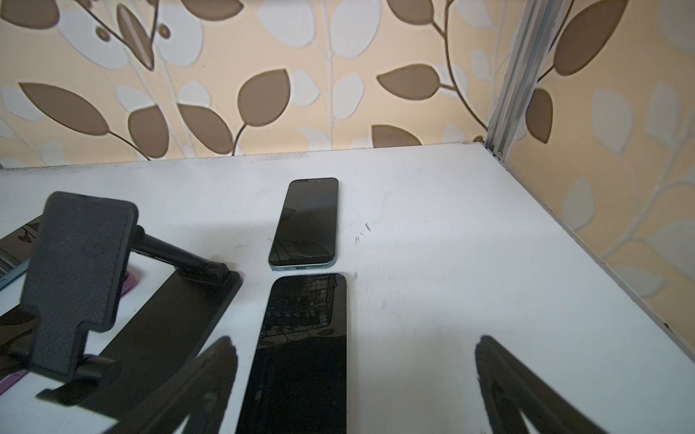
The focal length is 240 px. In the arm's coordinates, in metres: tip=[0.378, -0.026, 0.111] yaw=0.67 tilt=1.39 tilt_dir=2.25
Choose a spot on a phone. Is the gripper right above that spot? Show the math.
Phone: at (302, 249)
Spot straight below the gripper: (361, 433)
Offset right in the picture ≈ -0.059 m
Offset up in the picture ≈ 0.144 m
Picture right, in the arm's axes = (cos(yaw), sin(yaw)) = (cos(0.67), sin(0.67)) = (0.784, 0.621)
Picture up, in the arm's axes = (-sin(yaw), cos(yaw)) = (-0.621, 0.784)
Move = offset right · picture right + offset up · picture up = -0.059 · (0.784, 0.621) + 0.144 · (-0.621, 0.784) = (-0.136, 0.076) m
Goal = tip + move = (0.378, -0.026) + (-0.136, 0.076) = (0.242, 0.050) m
Length of the move = √((-0.136)² + 0.076²) = 0.156 m
Lined up (within 0.02 m)? 0.156 ≥ 0.02, so no
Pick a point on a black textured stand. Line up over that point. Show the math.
Black textured stand: at (163, 338)
Spot straight below the gripper: (361, 433)
Offset right in the picture ≈ -0.160 m
Offset up in the picture ≈ 0.054 m
Picture right, in the arm's axes = (cos(yaw), sin(yaw)) = (cos(0.67), sin(0.67)) = (0.784, 0.621)
Picture up, in the arm's axes = (-sin(yaw), cos(yaw)) = (-0.621, 0.784)
Move = offset right · picture right + offset up · picture up = -0.160 · (0.784, 0.621) + 0.054 · (-0.621, 0.784) = (-0.159, -0.057) m
Goal = tip + move = (0.378, -0.026) + (-0.159, -0.057) = (0.219, -0.083) m
Length of the move = √((-0.159)² + (-0.057)²) = 0.169 m
Lined up to begin with (within 0.02 m)? 0.169 ≥ 0.02, so no
